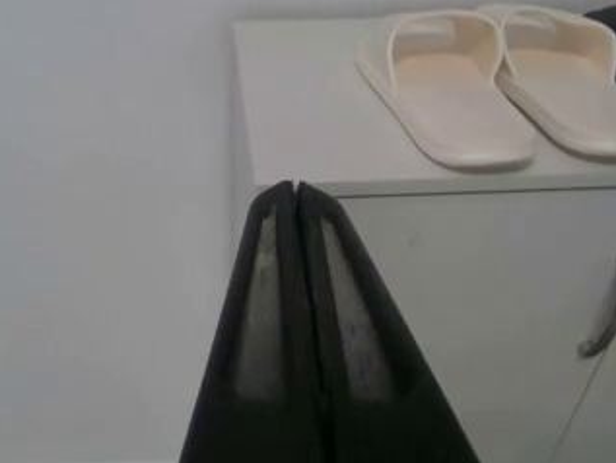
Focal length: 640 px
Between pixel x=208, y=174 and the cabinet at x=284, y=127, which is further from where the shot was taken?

I'd go with pixel x=208, y=174.

